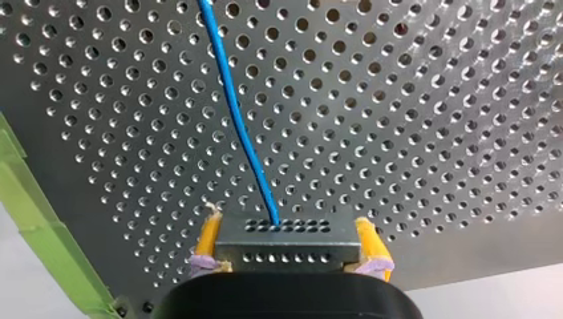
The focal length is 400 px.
distance from camera to the spot at 432,204 - 324 mm
the grey metal connector block @ 288,239 distance to camera - 119 mm
spatial distance the grey metal connector block @ 288,239 to the perforated plate @ 426,133 - 207 mm
measured depth of the spot at 246,109 - 287 mm
nearest pick (the perforated plate @ 426,133, the spot at 121,258) - the perforated plate @ 426,133
